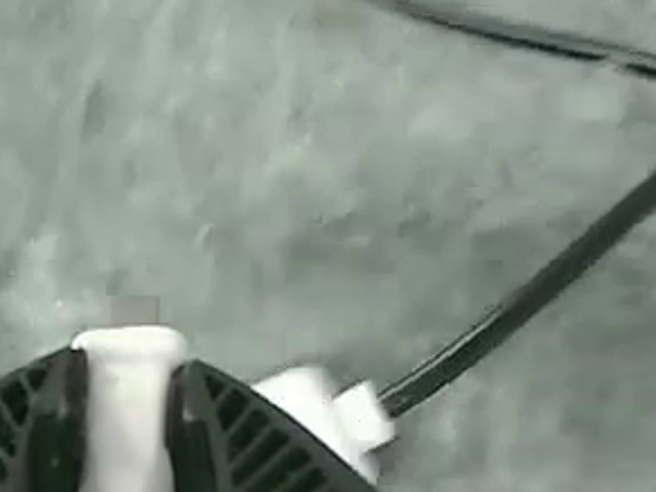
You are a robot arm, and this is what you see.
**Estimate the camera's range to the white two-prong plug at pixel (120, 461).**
12.6 cm

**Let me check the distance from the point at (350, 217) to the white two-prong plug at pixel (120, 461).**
10.2 cm

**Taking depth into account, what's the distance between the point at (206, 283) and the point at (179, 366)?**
8.1 cm

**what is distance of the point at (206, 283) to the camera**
21.8 cm

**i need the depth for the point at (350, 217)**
21.8 cm

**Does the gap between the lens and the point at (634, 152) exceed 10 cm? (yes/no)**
yes

